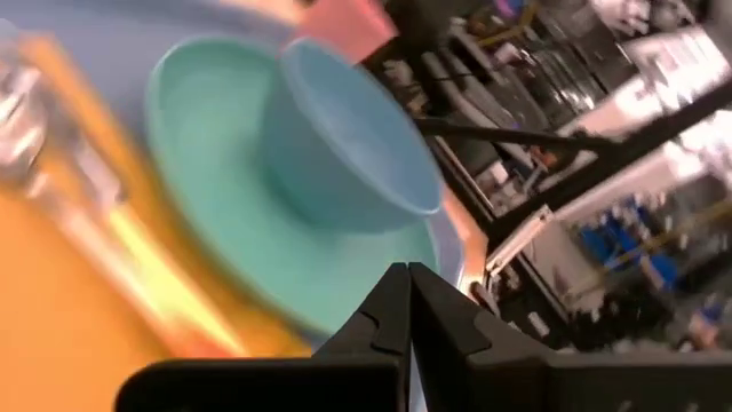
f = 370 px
A straight line from the surface at (647,379) to the surface at (596,308) would be 732 mm long.
The surface at (587,190) is at a depth of 558 mm.
Between the surface at (460,108) and the surface at (138,205), the one lying at greater depth is the surface at (460,108).
From the camera's viewpoint, the closer of the surface at (596,308) and the surface at (647,379) is the surface at (647,379).
The surface at (181,107) has a depth from the camera of 230 mm.
The camera is separated from the surface at (28,128) by 163 mm.
Straight-line distance, the surface at (587,190) to the surface at (181,107): 557 mm.
